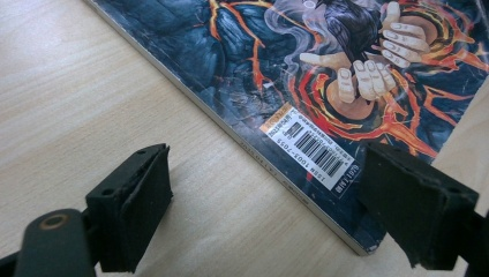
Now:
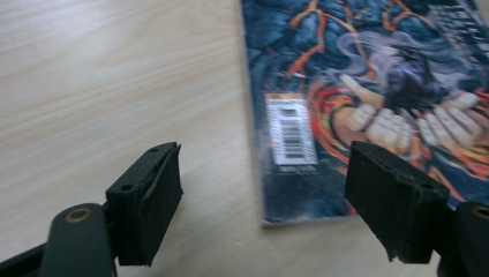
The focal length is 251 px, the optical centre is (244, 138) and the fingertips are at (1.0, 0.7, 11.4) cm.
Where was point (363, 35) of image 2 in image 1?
[279, 3]
